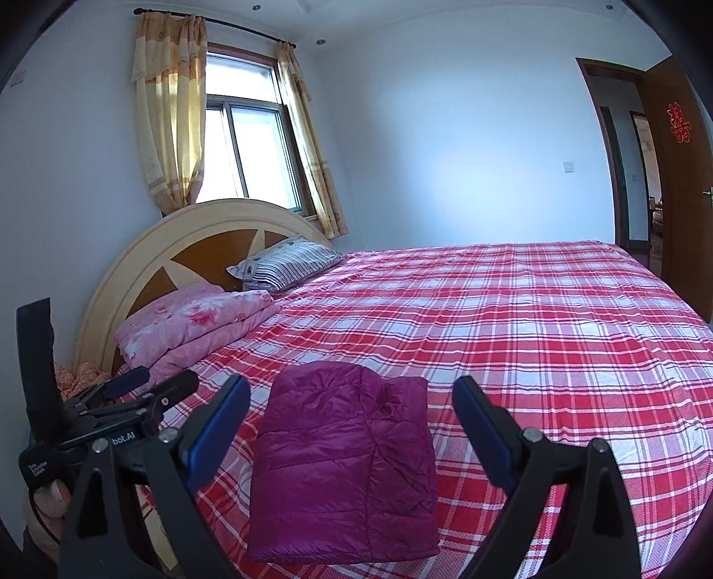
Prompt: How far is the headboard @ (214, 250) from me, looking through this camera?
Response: 131.6 cm

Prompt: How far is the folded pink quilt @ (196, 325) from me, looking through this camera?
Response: 76.8 cm

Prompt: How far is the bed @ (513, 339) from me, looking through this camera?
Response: 50.8 cm

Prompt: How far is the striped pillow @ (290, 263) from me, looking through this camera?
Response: 137.8 cm

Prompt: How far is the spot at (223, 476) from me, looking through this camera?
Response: 33.1 cm

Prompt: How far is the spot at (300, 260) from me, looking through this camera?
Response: 145.2 cm

